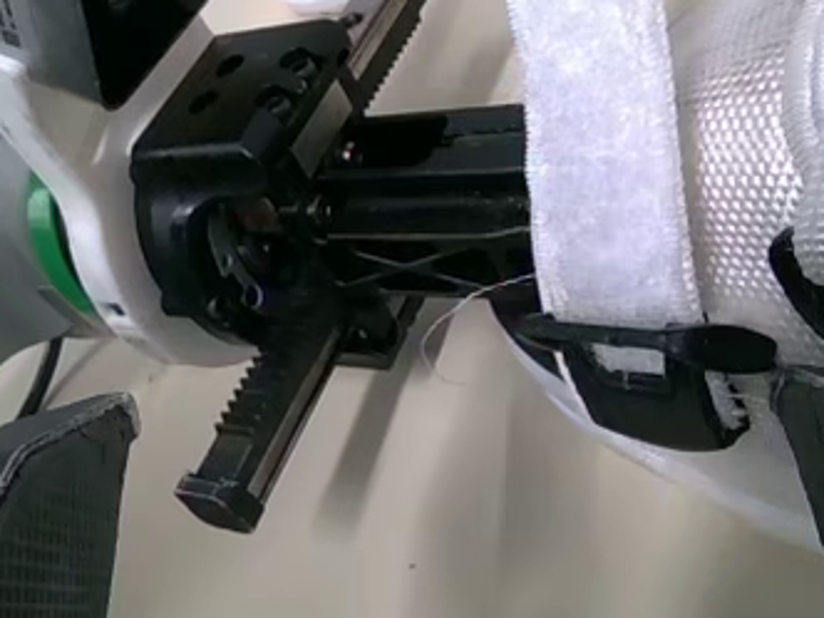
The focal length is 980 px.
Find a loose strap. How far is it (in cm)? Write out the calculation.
Pixel: (586, 55)
Opposite edges: (515, 36), (662, 12)
Size in the image = √((662 - 515)² + (36 - 12)²) = 149 px
Real size ≈ 1.6 cm
Depth = focal length × real size / size in the image = 980 × 1.6 / 149 = 10.5 cm
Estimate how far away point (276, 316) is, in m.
0.189
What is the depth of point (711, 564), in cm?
16.0
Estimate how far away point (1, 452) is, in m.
0.078
